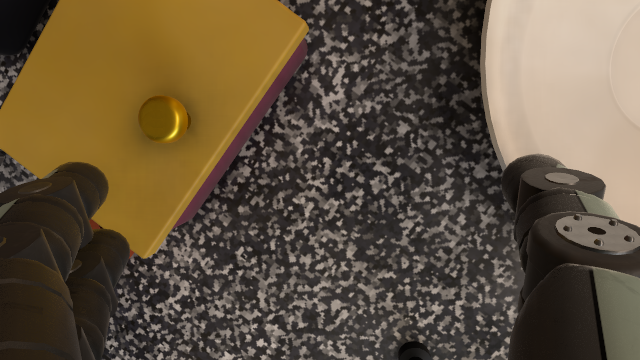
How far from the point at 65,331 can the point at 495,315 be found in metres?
0.25

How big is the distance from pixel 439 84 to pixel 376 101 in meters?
0.04

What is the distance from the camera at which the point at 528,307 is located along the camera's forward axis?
0.252 feet

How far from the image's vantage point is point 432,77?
229 mm

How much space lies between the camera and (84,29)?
0.615 ft

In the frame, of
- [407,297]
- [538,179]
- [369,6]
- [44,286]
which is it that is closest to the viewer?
[44,286]

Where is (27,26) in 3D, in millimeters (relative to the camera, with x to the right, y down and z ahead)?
(-192, -101, 242)

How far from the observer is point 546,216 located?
3.85 inches

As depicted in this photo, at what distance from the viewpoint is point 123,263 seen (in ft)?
0.50

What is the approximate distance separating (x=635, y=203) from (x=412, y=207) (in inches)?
4.86

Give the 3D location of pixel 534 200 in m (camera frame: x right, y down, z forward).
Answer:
(0.069, 0.007, 0.118)

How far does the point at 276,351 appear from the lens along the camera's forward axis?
0.876ft

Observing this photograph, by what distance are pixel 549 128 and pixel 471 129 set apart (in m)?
0.04

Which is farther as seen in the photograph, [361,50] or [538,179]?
[361,50]

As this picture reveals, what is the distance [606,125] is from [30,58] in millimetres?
319

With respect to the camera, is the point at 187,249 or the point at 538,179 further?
the point at 187,249

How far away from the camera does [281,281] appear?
25.9 centimetres

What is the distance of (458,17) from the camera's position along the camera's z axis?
0.22 meters

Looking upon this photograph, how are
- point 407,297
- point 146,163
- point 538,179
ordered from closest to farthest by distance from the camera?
point 538,179 < point 146,163 < point 407,297

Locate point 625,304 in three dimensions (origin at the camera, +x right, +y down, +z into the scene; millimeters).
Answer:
(56, 23, 67)

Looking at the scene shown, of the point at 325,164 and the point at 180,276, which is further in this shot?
the point at 180,276

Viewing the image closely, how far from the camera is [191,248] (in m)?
0.26

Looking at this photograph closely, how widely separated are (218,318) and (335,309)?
87 millimetres
